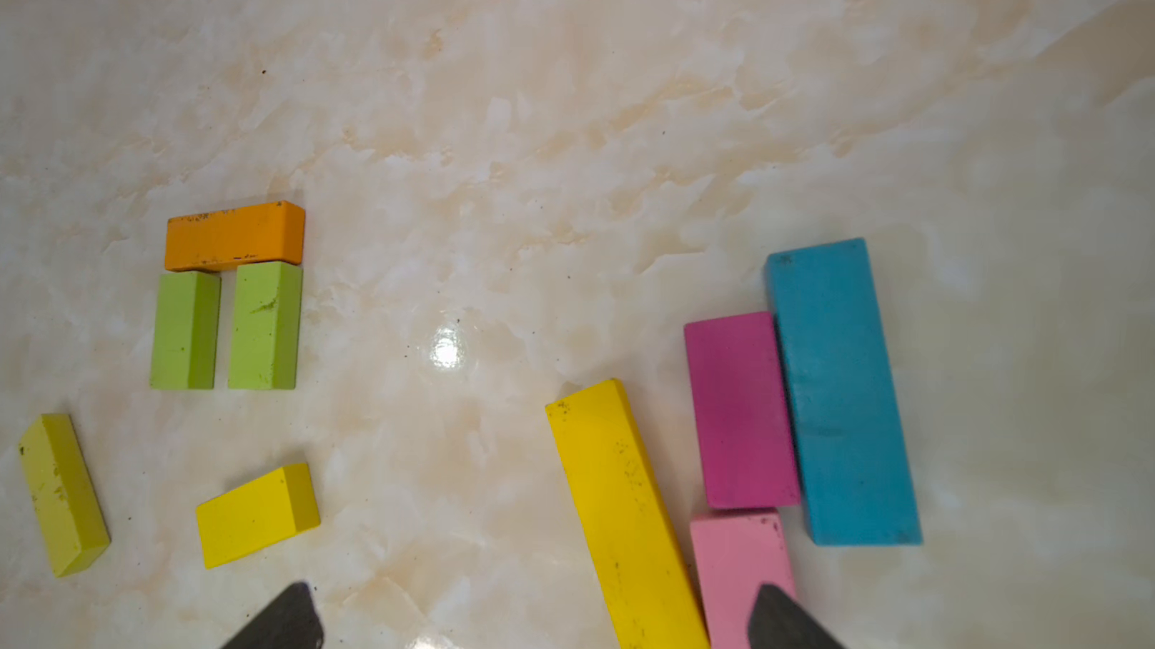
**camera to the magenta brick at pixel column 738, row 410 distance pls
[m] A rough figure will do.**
Approx. 0.16 metres.

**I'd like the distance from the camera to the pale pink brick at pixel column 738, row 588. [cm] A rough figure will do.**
Approx. 16 centimetres.

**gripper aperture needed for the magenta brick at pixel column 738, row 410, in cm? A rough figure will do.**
Approx. 3 centimetres.

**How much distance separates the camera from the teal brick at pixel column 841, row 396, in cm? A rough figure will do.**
Approx. 15 centimetres.

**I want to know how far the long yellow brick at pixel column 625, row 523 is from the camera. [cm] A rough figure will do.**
Approx. 17 centimetres.

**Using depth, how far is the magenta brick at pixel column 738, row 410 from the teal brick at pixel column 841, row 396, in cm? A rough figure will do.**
Approx. 3 centimetres.

